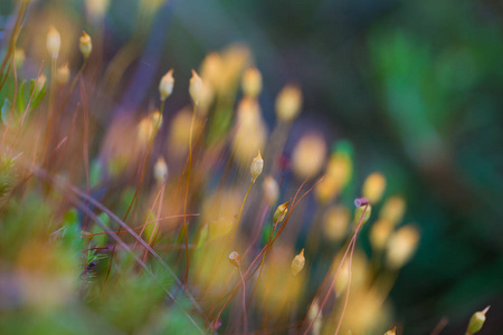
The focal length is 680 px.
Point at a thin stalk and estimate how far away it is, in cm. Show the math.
Location: (187, 190)
Edges: (184, 290), (196, 103)
Span in pixels = sqrt((196 - 184)^2 + (290 - 103)^2) = 187 px
Physical span ≈ 2.8 cm
Distance = focal length * physical span / span in pixels = 680 * 2.8 / 187 = 10.2 cm
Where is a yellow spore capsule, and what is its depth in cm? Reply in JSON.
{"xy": [167, 85], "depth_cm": 10.0}
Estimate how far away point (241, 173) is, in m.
0.126
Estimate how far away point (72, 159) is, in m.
0.112
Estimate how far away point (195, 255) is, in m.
0.108
